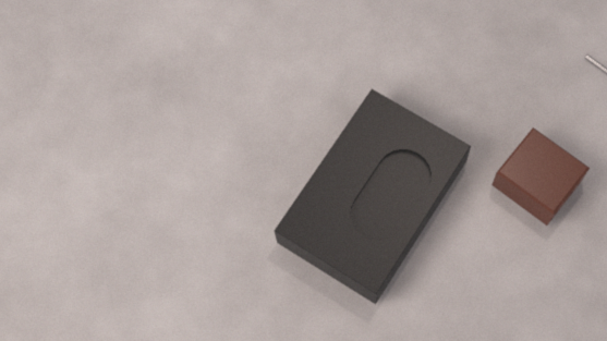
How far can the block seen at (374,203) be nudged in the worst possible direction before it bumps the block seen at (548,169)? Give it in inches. 0.8 inches
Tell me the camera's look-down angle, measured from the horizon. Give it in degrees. 70 deg
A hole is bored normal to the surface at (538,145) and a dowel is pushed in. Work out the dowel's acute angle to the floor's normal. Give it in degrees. 0 deg
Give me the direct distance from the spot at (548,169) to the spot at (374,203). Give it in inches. 4.1 inches
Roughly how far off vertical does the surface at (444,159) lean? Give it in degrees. 90 deg
